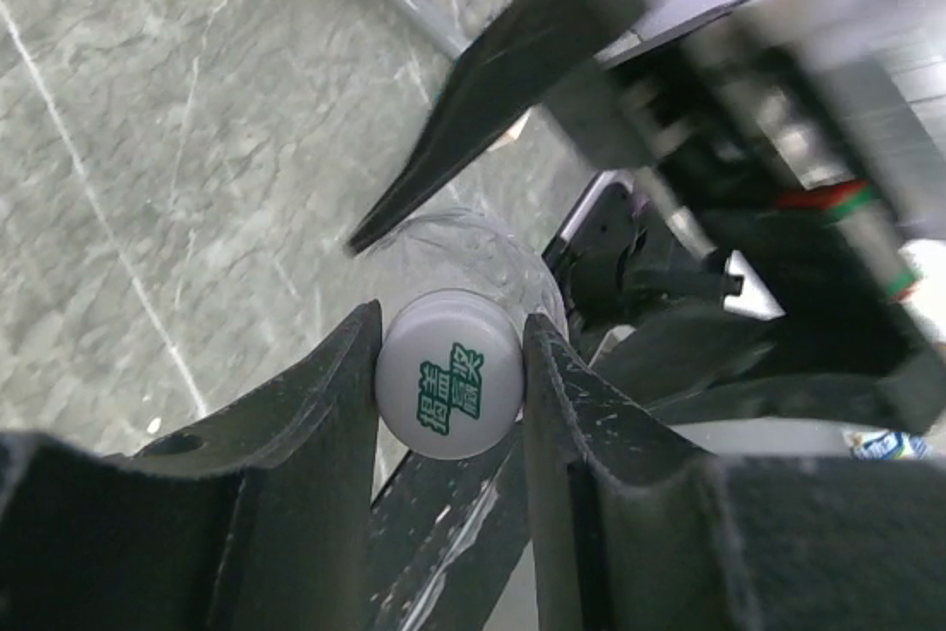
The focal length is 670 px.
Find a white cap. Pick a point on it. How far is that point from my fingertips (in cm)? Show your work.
Where the fingertips would meet: at (457, 324), depth ≈ 14.9 cm
White cap: at (449, 367), depth ≈ 12.8 cm
Ahead = object depth - fingertip depth = 12.8 - 14.9 = -2.1 cm
Right of the fingertips ≈ -0.1 cm
Down from the fingertips ≈ 0.6 cm
Total distance = √(ahead² + right² + down²) = √((-2.1)² + (-0.1)² + 0.6²) = 2.2 cm
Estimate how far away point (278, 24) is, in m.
0.436
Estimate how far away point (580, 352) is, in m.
0.527
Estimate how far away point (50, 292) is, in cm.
34.3
